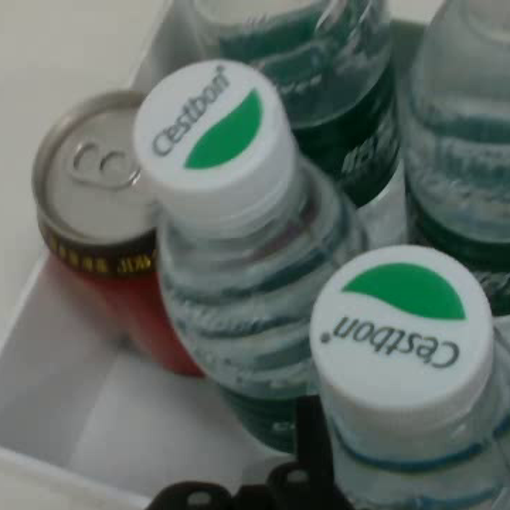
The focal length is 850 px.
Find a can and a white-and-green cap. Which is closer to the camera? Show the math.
Can: at (94, 204), depth ~ 25.7 cm
White-and-green cap: at (213, 140), depth ~ 17.5 cm
Comparison: 17.5 < 25.7
Closer: white-and-green cap
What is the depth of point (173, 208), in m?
0.182
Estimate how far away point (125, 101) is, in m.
0.267
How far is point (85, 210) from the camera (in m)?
0.258
